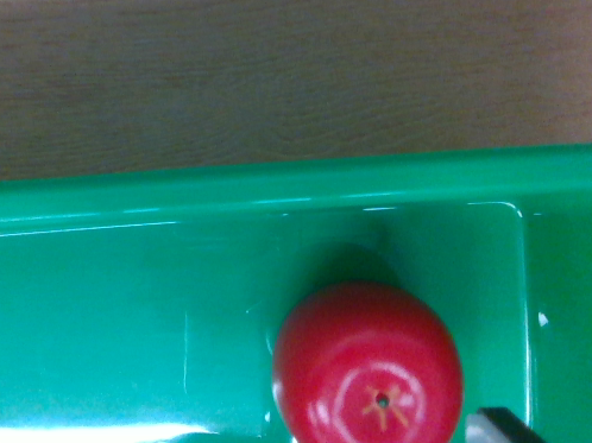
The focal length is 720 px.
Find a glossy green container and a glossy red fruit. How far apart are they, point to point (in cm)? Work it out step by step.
Glossy green container: pixel (112, 309), depth ≈ 33.3 cm
Glossy red fruit: pixel (367, 368), depth ≈ 26.8 cm
Gap in the image plane ≈ 10.5 cm
Depth gap = 33.3 - 26.8 = 6.5 cm
Total distance = √(gap in the image plane² + depth gap²) = √(10.5² + 6.5²) = 12.3 cm
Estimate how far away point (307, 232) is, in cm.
33.1
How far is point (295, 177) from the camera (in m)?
0.20
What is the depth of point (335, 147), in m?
0.33
